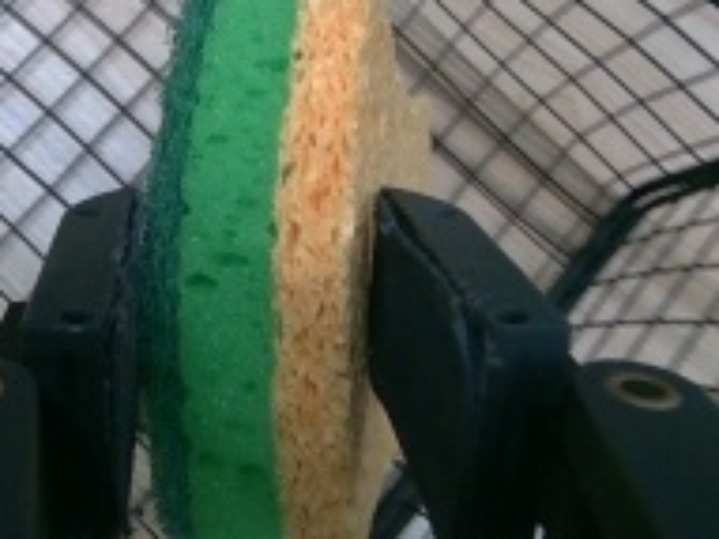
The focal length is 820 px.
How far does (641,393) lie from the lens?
7.6cm

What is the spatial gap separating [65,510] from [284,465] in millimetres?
26

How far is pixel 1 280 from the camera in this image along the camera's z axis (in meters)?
0.180

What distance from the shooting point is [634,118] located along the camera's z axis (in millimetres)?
224

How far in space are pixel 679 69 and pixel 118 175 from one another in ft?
0.482

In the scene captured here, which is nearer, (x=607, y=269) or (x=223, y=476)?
(x=223, y=476)

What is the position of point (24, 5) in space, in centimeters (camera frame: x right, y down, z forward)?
(-8.3, -6.6, 18.8)

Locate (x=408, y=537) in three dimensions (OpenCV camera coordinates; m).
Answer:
(0.010, 0.060, 0.197)

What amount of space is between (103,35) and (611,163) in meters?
0.132

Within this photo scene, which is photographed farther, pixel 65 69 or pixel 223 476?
pixel 65 69

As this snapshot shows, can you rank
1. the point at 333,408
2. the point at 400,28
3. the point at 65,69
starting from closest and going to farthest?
the point at 333,408
the point at 65,69
the point at 400,28

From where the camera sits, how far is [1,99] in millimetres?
185

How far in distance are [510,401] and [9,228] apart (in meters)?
0.145

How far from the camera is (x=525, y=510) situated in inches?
3.11

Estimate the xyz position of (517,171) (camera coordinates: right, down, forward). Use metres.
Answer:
(0.038, -0.025, 0.214)

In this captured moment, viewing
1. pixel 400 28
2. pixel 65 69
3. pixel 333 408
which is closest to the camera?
pixel 333 408

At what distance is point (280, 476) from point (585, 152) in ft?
0.498

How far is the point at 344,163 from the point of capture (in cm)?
8.8

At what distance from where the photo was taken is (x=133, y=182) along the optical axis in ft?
0.625

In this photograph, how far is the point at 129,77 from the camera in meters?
0.193

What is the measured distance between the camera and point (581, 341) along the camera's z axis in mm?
213

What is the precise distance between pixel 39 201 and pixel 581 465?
15.0 centimetres

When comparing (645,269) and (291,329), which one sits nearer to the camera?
(291,329)
